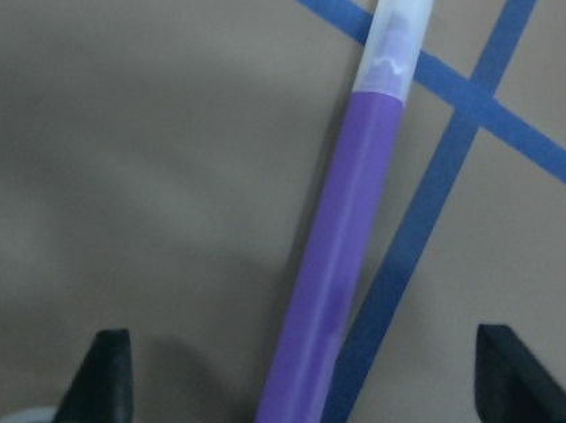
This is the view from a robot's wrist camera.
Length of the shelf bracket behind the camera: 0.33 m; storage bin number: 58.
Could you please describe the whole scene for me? A long, slender purple object with a pale, translucent end lies diagonally on a dull grey-brown surface. Blue stripes cross each other on the surface beside and beneath it. Dark gripper fingertips show at the lower left and lower right, and part of a pale, rounded shape peeks in at the bottom left corner.
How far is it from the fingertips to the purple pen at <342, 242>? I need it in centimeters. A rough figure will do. 3 cm
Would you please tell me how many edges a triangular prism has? Nine edges.
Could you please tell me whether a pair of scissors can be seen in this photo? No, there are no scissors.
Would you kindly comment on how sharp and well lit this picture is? The image is rather soft and slightly blurry, with dim, muted lighting.
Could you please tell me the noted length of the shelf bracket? 0.33 m
